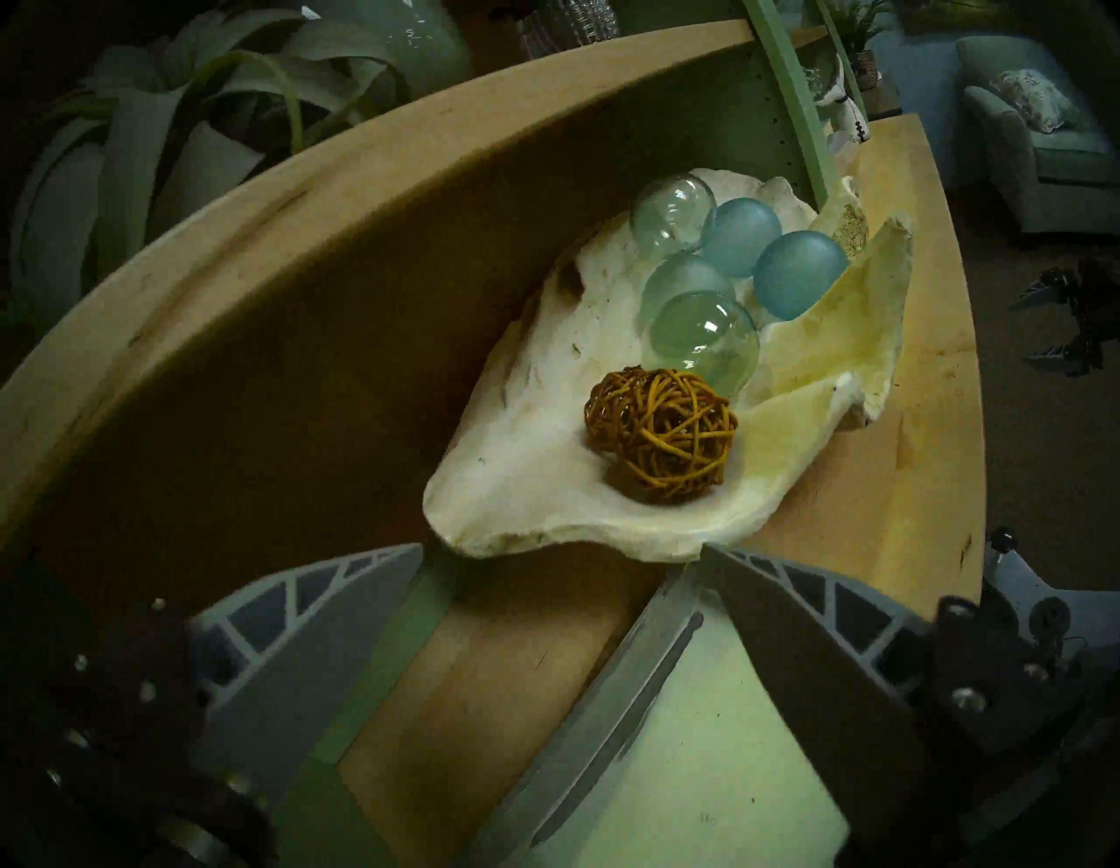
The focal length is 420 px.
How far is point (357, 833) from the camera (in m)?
0.269
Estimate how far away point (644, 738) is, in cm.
26.5
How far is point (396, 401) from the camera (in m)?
0.430
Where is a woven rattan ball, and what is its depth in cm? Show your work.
Location: (663, 420)
Opposite edges: (628, 469), (703, 381)
Apparent span = sqrt((703 - 628)^2 + (469 - 381)^2) = 116 px
Actual span ≈ 7.1 cm
Distance from the camera = focal length * actual span / apparent span = 420 * 7.1 / 116 = 25.7 cm
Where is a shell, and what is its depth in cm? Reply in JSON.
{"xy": [519, 483], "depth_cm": 31.2}
